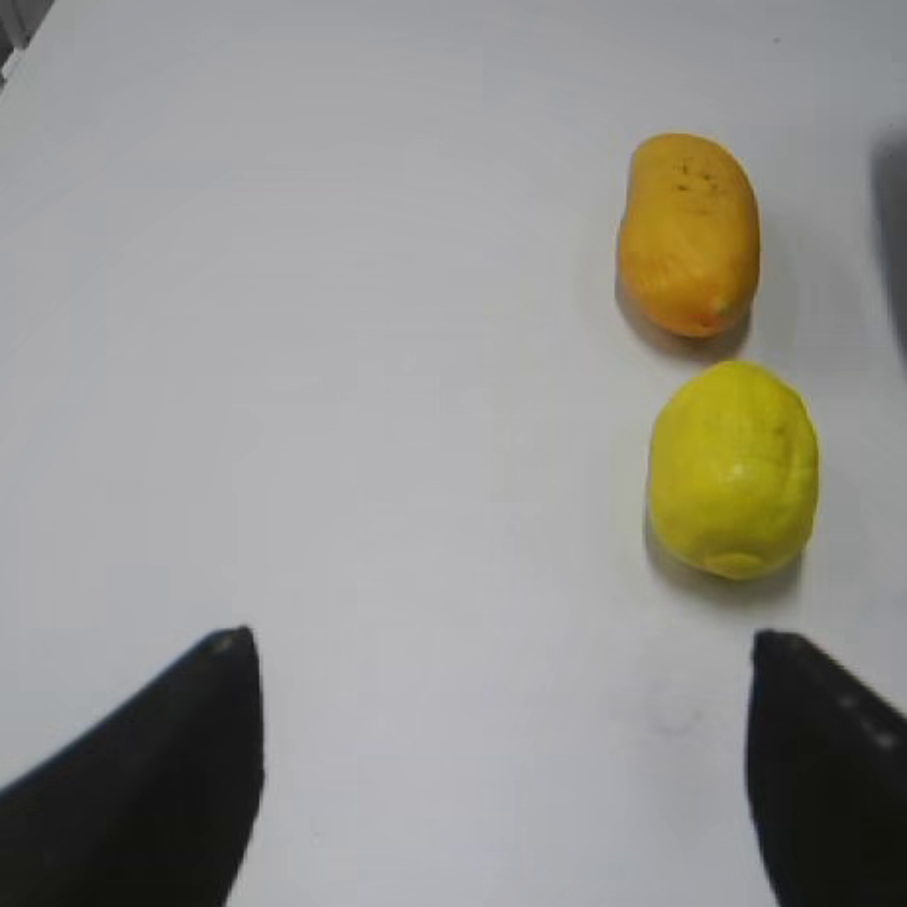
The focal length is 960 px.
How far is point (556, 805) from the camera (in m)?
0.335
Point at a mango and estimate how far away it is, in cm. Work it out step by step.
Location: (692, 230)
Endpoints: (618, 230), (761, 243)
Span in pixels = sqrt((761 - 618)**2 + (243 - 230)**2) = 144 px
Physical span ~ 6.6 cm
Depth = focal length * physical span / span in pixels = 960 * 6.6 / 144 = 44.0 cm
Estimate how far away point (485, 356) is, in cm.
46.4
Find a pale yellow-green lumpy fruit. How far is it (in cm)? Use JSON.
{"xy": [733, 474], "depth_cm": 34.8}
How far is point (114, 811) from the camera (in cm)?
7.9
